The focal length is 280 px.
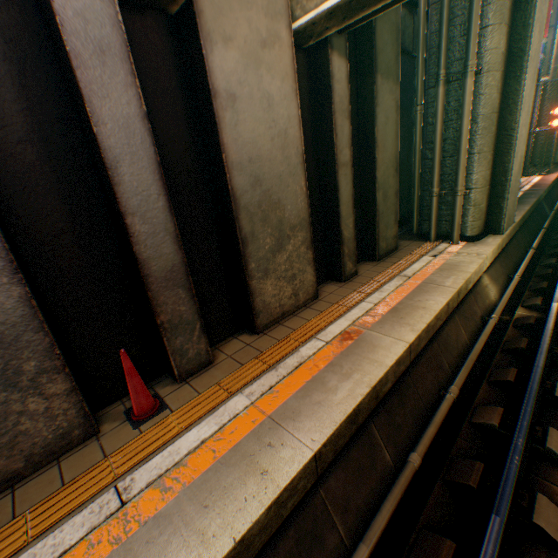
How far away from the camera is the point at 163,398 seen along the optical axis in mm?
3367

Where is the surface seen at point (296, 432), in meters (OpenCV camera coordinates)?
(0.17, 1.49, 2.70)

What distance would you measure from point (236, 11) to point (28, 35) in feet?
7.10

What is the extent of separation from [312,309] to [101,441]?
3.41m

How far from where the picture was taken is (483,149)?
255 inches

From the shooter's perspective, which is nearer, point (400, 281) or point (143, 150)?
point (143, 150)

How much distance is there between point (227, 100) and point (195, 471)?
4003mm

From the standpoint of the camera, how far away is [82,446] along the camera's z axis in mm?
2879

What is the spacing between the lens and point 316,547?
2504mm

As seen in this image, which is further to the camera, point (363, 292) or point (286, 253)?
point (363, 292)

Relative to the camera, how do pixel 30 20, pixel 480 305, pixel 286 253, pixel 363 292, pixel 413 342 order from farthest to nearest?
pixel 480 305
pixel 363 292
pixel 286 253
pixel 413 342
pixel 30 20

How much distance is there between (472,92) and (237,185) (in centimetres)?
618

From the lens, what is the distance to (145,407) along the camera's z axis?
313 cm

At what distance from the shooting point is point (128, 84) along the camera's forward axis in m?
2.67

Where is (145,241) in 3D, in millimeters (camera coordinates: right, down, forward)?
(-1446, -400, 3014)

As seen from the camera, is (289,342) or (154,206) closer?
(154,206)

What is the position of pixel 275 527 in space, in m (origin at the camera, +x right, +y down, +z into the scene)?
(-0.02, 2.03, 2.27)

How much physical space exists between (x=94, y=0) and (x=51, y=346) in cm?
308

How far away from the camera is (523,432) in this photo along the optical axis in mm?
3258

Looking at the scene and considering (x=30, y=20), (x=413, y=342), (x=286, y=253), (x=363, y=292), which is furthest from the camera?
(x=363, y=292)

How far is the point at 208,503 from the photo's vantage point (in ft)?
7.26

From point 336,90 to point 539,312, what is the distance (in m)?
6.21

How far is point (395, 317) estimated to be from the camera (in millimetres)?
4355
